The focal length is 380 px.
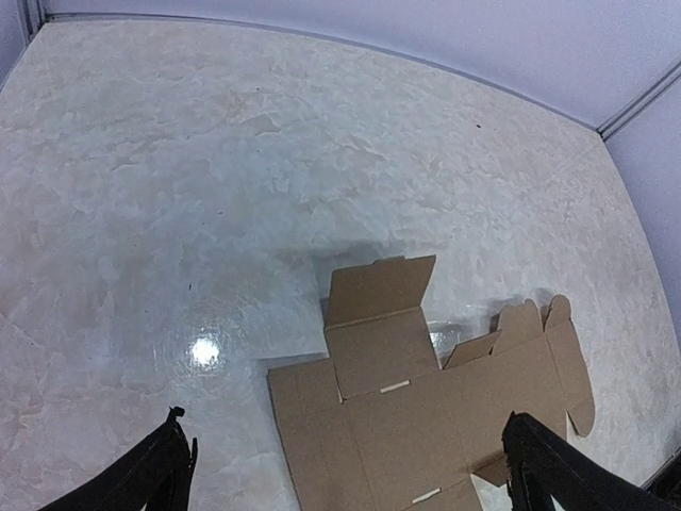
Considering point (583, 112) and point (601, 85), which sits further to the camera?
point (583, 112)

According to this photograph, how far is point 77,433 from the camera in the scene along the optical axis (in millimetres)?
208

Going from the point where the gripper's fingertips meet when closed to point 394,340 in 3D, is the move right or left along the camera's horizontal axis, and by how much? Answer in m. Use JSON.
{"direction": "right", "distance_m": 0.045}

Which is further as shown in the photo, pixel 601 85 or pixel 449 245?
pixel 601 85

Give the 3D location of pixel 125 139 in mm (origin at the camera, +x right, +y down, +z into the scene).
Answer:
(-214, -115, 316)

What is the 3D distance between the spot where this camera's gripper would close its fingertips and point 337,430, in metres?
0.204

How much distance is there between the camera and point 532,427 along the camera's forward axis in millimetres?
80

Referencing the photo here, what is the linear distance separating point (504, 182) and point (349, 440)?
0.389 meters

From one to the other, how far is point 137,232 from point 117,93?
0.179 metres

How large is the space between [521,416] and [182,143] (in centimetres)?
35.8

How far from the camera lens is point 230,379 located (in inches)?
10.57

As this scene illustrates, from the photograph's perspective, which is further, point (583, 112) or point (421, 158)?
point (583, 112)

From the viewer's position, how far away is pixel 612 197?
2.004 feet

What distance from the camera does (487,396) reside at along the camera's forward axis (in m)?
0.336

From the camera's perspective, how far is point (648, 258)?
23.08 inches

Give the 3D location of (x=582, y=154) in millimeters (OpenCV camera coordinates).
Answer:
(481, -203, 627)

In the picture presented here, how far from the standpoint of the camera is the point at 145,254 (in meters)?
0.283

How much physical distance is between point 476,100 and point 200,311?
516 millimetres

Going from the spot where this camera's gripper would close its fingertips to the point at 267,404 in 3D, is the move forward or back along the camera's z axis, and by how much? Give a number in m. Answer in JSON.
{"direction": "forward", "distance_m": 0.177}

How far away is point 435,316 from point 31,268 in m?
0.372

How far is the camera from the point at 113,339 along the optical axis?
0.248 metres

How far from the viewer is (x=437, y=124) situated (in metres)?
0.481

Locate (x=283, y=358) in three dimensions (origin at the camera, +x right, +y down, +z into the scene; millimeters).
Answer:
(-46, 81, 290)

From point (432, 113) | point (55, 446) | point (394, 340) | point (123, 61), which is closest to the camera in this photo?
point (55, 446)

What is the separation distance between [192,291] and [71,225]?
0.128 m

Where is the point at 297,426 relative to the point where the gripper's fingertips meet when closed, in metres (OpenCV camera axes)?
(-0.036, 0.080, 0.174)

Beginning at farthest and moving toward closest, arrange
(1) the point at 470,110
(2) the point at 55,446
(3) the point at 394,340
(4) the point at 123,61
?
(1) the point at 470,110, (4) the point at 123,61, (3) the point at 394,340, (2) the point at 55,446
